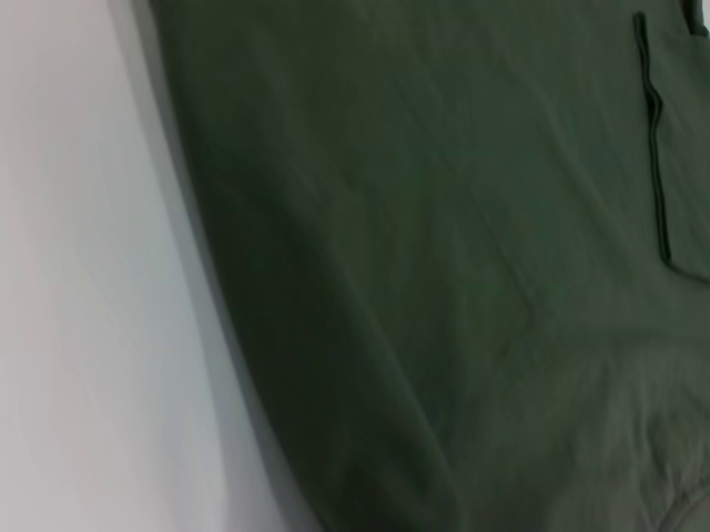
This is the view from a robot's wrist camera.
Out of the surface at (129, 436) and the shirt at (444, 278), which is closer in?
Answer: the surface at (129, 436)
Estimate the camera's range to the surface at (474, 360). Roughly is fine.
Answer: 0.24 m
How distant is the shirt at (444, 278) from the surface at (439, 105)? Roughly is fine.
Answer: 0.07 m
Depth reading at the surface at (344, 77)? Roughly is fine.
Answer: 0.24 m
Along the viewing direction, how far away is the surface at (209, 26)? Roughly is fine.
Answer: 0.20 m
